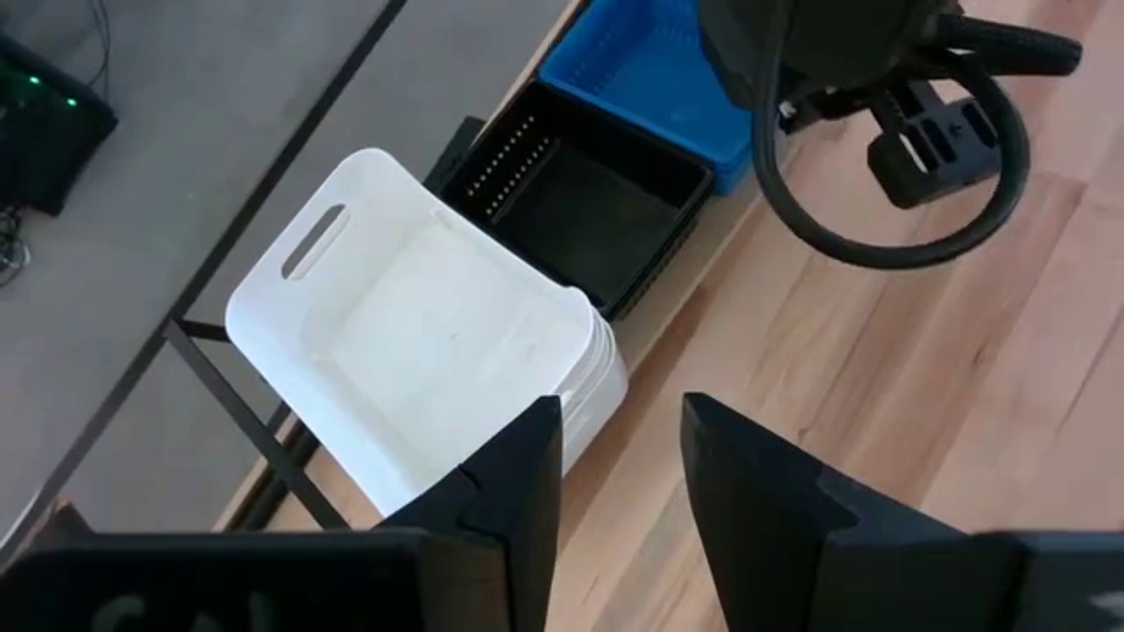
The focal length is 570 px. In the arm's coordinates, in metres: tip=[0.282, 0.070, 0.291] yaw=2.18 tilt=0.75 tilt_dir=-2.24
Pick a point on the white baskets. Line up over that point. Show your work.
White baskets: at (422, 334)
Spot straight below the gripper: (702, 504)
Offset right in the picture ≈ -0.167 m
Offset up in the picture ≈ 0.105 m
Picture right, in the arm's axes = (cos(yaw), sin(yaw)) = (cos(2.18), sin(2.18)) = (-0.572, 0.820)
Picture up, in the arm's axes = (-sin(yaw), cos(yaw)) = (-0.820, -0.572)
Move = offset right × picture right + offset up × picture up = -0.167 × (-0.572, 0.820) + 0.105 × (-0.820, -0.572) = (0.009, -0.197) m
New position = tip + move = (0.282, 0.070) + (0.009, -0.197) = (0.291, -0.127) m
Length of the move = √(0.009² + (-0.197)²) = 0.197 m
Already lined up (within 0.02 m)? 0.197 ≥ 0.02, so no
